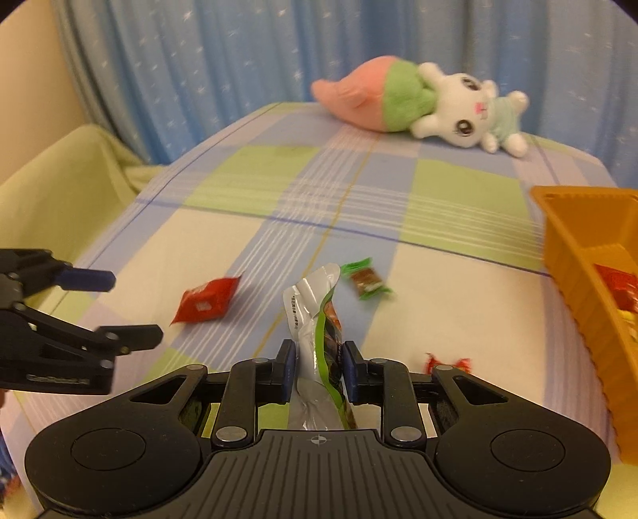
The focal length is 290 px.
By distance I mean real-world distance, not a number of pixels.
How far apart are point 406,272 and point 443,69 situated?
487mm

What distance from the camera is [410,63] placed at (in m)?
0.37

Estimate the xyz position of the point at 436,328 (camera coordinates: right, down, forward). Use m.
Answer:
(0.090, 0.040, 0.212)

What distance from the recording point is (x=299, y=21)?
20.13 inches

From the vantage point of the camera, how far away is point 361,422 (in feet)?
0.55

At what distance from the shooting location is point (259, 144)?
47.6 centimetres

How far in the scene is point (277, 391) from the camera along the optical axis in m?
0.09

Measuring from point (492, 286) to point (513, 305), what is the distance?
26 millimetres

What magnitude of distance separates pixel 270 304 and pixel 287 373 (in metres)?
0.15

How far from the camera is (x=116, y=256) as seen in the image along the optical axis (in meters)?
0.33

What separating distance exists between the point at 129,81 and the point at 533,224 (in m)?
1.36

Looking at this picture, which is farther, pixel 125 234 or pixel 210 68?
pixel 210 68

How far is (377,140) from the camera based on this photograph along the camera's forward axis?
0.43 meters

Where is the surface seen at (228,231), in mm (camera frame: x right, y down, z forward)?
(-99, -50, 323)

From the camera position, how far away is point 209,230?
33.0 centimetres

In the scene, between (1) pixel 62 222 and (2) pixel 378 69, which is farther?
(1) pixel 62 222

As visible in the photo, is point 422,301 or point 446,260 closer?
point 422,301

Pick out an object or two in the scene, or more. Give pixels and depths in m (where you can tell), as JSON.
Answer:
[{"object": "green-wrapped candy", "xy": [364, 280], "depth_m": 0.236}, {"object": "yellow-green cloth-covered seat", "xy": [60, 187]}, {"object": "orange basket", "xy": [574, 248], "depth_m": 0.156}, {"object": "small red candy", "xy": [447, 363]}]
